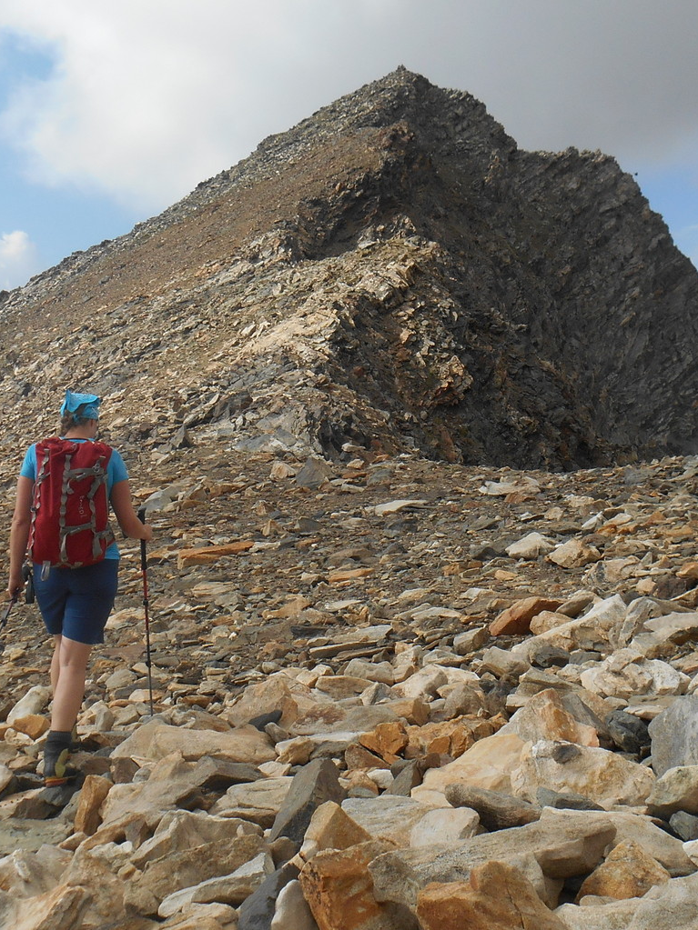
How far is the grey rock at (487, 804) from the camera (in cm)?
321.5
